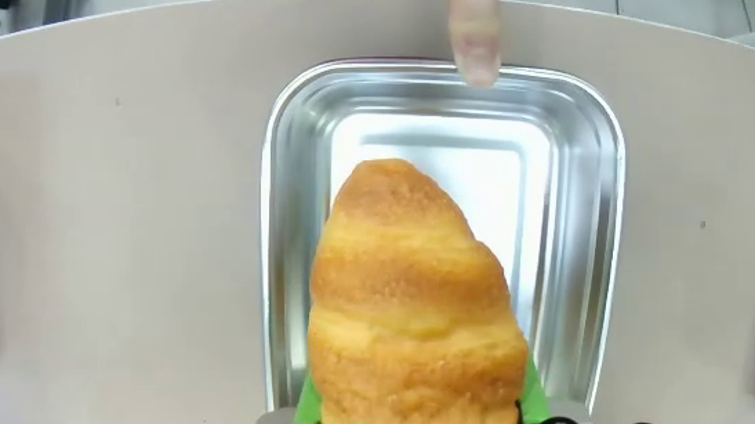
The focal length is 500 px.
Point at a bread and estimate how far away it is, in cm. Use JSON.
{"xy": [416, 343], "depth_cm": 10.8}
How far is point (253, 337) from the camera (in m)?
0.239
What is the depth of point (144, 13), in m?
0.208
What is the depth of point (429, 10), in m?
0.207
